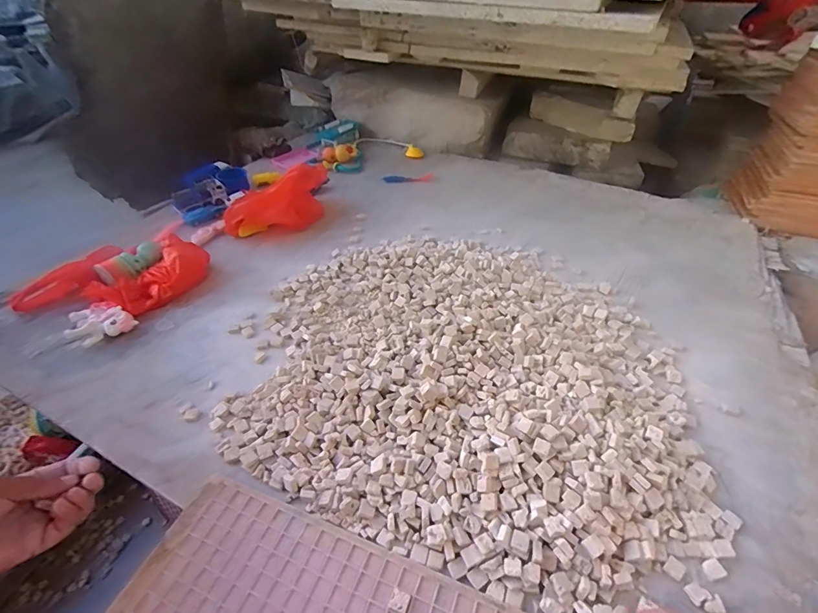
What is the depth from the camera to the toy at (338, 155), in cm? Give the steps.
Edges: (321, 159), (359, 153)
Actual span parallel to the image plane ≈ 10.0 cm
Apparent span = sqrt((359 - 321)^2 + (159 - 153)^2) = 38 px
Focal length ≈ 420 px
Distance = focal length * actual span / apparent span = 420 * 10.0 / 38 = 110.5 cm
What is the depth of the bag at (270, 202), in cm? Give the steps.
Edges: (226, 233), (327, 175)
Actual span parallel to the image plane ≈ 23.6 cm
Apparent span = sqrt((327 - 226)^2 + (233 - 175)^2) = 116 px
Distance = focal length * actual span / apparent span = 420 * 23.6 / 116 = 85.4 cm
